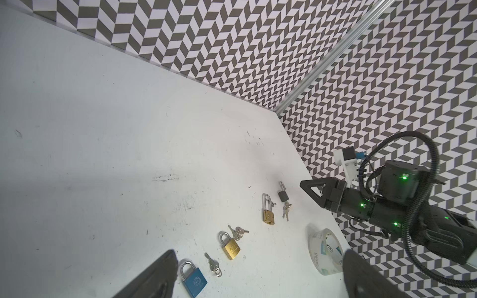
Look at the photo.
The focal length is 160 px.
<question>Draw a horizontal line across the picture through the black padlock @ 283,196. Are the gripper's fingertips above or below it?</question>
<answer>Below</answer>
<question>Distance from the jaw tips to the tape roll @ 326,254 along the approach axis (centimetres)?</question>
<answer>21.8 cm</answer>
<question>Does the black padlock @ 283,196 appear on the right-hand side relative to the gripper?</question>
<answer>Yes</answer>
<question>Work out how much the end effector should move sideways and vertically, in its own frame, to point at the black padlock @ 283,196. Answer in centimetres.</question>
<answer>Right: 8.1 cm and down: 20.9 cm</answer>
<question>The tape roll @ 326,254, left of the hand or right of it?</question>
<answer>Right</answer>
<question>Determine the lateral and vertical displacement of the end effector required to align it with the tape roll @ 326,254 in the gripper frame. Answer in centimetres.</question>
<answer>Right: 17.5 cm and down: 29.1 cm</answer>
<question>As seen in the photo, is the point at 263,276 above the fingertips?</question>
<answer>No</answer>
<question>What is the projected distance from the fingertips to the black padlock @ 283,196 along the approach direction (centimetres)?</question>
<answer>33.0 cm</answer>
